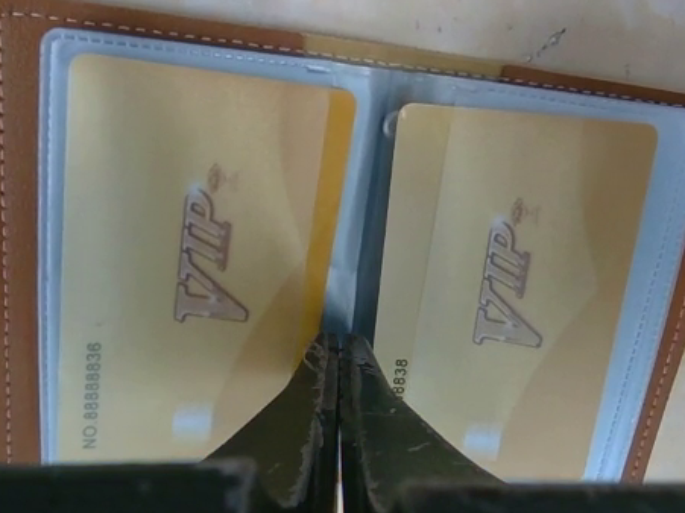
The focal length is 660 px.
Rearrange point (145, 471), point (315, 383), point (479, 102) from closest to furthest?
point (145, 471) < point (315, 383) < point (479, 102)

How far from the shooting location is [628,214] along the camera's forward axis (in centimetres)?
14.3

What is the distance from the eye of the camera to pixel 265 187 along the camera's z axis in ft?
0.428

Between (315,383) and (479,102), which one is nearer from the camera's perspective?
(315,383)

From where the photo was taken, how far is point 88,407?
13.7 centimetres

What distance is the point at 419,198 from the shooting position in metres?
0.135

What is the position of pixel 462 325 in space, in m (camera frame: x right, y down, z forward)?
(0.026, 0.015, 0.144)

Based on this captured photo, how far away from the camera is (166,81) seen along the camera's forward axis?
12.2 centimetres

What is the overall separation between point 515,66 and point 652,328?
2.74 inches

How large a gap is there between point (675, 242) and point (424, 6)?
78 millimetres

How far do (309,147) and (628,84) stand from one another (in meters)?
0.076

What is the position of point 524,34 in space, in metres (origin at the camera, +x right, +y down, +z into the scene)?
(0.039, -0.048, 0.142)

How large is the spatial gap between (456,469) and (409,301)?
0.065 meters

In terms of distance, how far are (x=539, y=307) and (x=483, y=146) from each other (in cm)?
3.9

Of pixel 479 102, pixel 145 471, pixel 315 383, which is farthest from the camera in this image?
pixel 479 102

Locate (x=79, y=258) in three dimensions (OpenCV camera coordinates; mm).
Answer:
(-52, 0, 128)

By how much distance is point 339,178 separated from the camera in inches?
5.24

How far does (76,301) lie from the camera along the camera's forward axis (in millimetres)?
131

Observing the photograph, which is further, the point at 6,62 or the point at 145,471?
the point at 6,62

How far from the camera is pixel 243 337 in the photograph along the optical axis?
5.44 inches

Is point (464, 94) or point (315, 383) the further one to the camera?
point (464, 94)

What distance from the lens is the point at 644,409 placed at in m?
0.163

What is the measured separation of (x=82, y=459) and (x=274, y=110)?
3.36 inches
